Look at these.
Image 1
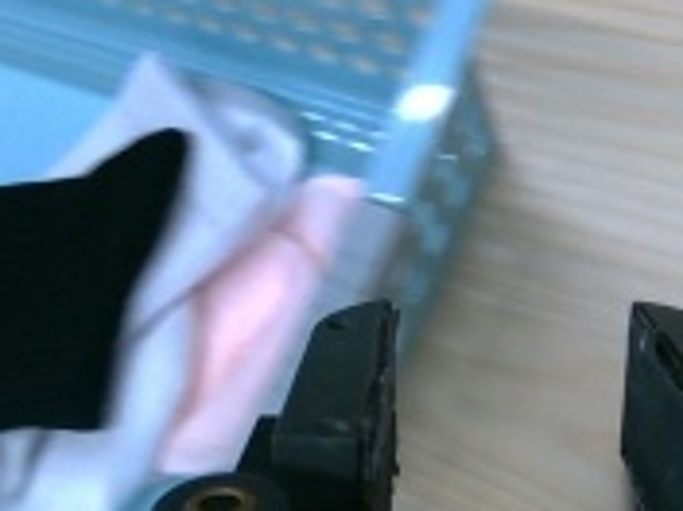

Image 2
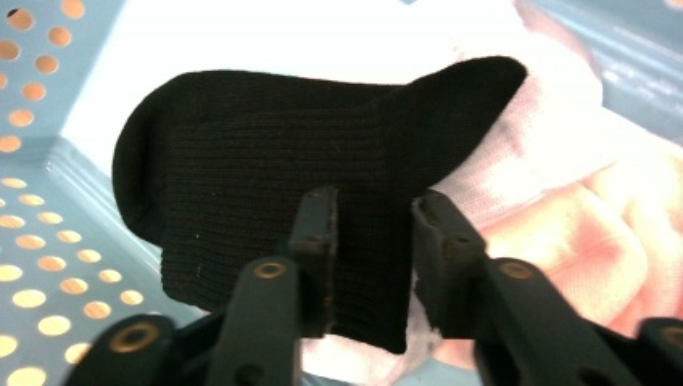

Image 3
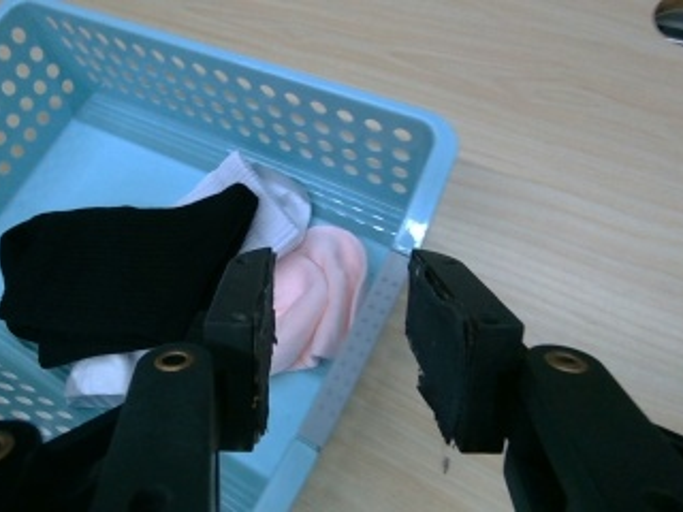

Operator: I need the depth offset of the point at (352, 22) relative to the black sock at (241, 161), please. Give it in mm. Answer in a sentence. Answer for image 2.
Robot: Measured from the camera, the point at (352, 22) sits behind the black sock at (241, 161) by 33mm.
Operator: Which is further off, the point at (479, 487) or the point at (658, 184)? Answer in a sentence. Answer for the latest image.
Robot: Of the point at (479, 487) and the point at (658, 184), the camera is farther from the point at (658, 184).
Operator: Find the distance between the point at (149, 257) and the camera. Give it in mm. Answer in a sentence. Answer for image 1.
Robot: The depth at the point at (149, 257) is 258mm.
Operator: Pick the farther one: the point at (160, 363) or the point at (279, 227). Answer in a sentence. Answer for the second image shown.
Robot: From the camera's viewpoint, the farther of the point at (160, 363) and the point at (279, 227) is the point at (279, 227).
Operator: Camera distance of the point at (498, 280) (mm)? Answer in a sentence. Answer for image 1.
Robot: The camera is separated from the point at (498, 280) by 245mm.
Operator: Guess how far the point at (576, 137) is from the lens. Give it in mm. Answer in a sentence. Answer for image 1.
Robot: The depth of the point at (576, 137) is 251mm.
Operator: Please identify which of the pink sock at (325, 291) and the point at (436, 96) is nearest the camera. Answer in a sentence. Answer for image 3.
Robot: Between the pink sock at (325, 291) and the point at (436, 96), the one closer to the camera is the pink sock at (325, 291).
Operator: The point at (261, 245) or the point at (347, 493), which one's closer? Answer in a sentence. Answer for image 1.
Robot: Of the point at (347, 493) and the point at (261, 245), the one in front from the camera's view is the point at (347, 493).
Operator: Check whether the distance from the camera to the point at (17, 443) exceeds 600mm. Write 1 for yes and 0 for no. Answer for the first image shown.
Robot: 0
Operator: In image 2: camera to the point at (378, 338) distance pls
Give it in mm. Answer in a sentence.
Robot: The point at (378, 338) is at a depth of 93mm.
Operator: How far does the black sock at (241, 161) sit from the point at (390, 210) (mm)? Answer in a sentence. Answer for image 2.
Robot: In the real scene, the point at (390, 210) and the black sock at (241, 161) are separated by 51mm, point to point.
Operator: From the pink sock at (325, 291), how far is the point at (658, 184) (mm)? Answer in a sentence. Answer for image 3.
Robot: The vector from the pink sock at (325, 291) to the point at (658, 184) has a length of 195mm.
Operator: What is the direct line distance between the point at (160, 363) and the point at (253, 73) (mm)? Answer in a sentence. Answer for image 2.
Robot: The estimated distance from the point at (253, 73) to the point at (160, 363) is 99mm.
